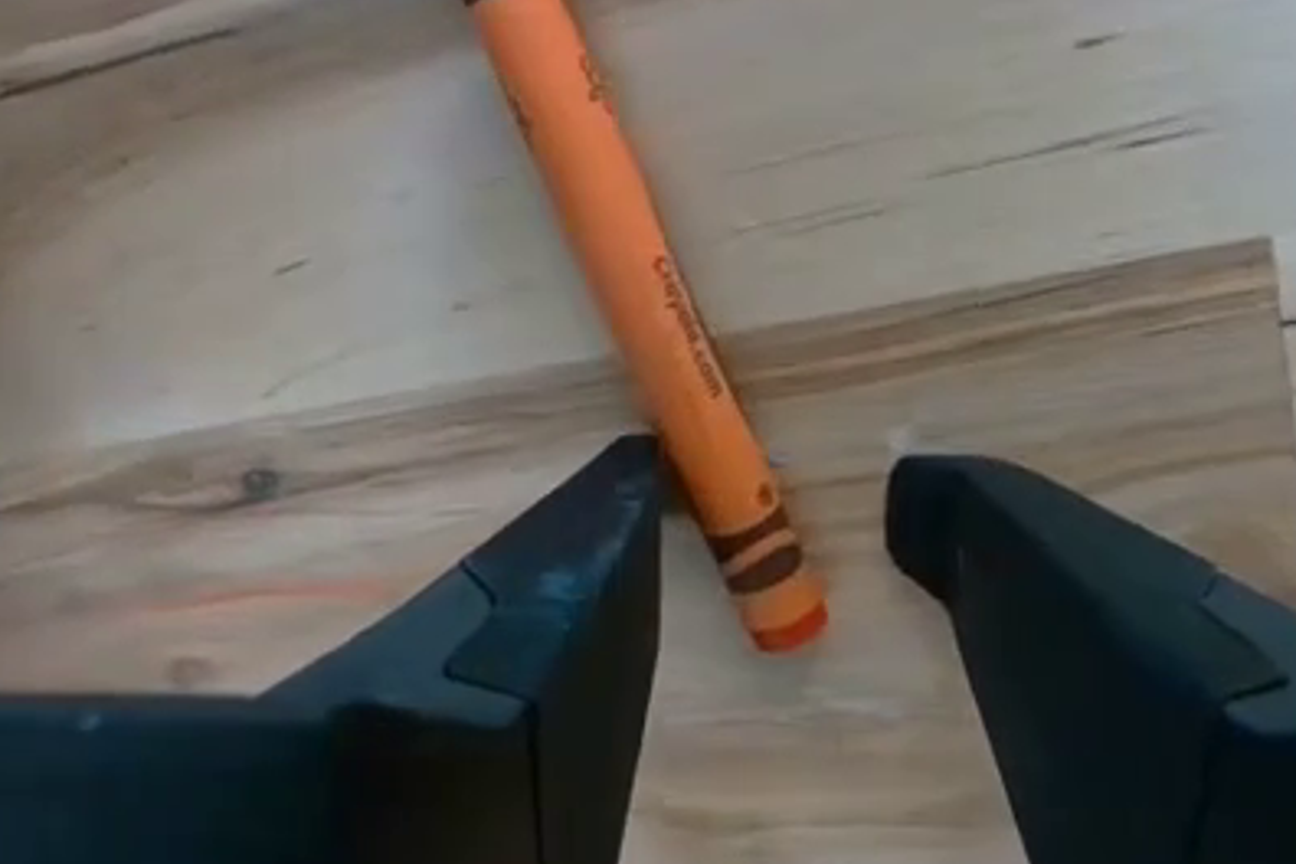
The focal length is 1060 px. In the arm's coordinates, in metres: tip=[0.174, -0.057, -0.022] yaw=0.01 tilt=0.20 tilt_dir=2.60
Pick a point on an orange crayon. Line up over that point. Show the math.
Orange crayon: pixel (610, 230)
Spot straight below the gripper: (821, 491)
Error right in the image ~ -0.018 m
Error up in the image ~ 0.028 m
Image right, in the arm's axes = (cos(yaw), sin(yaw)) = (cos(0.01), sin(0.01)) = (1.000, 0.010)
Image up, in the arm's axes = (-sin(yaw), cos(yaw)) = (-0.010, 1.000)
Move = error right * image right + error up * image up = -0.018 * (1.000, 0.010) + 0.028 * (-0.010, 1.000) = (-0.018, 0.028) m
Goal = tip + move = (0.174, -0.057) + (-0.018, 0.028) = (0.156, -0.029) m
Length of the move = sqrt((-0.018)**2 + 0.028**2) = 0.033 m
Lined up before the move (within 0.02 m)? 0.033 >= 0.02, so no
